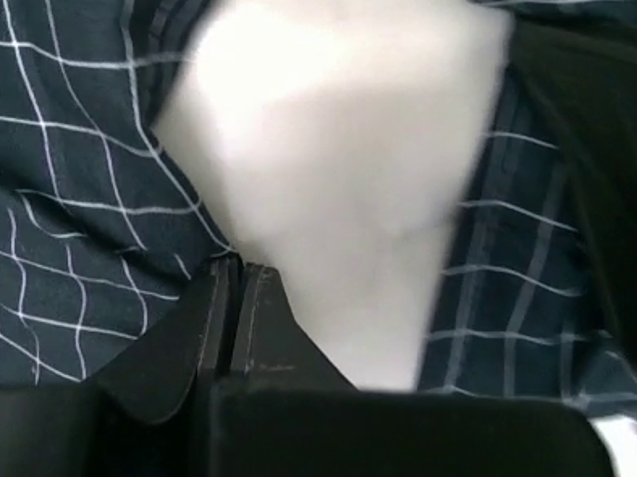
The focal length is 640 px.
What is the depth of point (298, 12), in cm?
13.4
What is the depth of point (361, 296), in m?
0.161
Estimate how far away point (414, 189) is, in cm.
15.1
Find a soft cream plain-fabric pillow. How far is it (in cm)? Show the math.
Pixel: (343, 138)
Edge pixels: (194, 43), (488, 127)
Span in the image = √((488 - 194)² + (127 - 43)²) = 306 px
Real span ≈ 6.9 cm
Distance from the camera = focal length · real span / span in the image = 640 · 6.9 / 306 = 14.4 cm
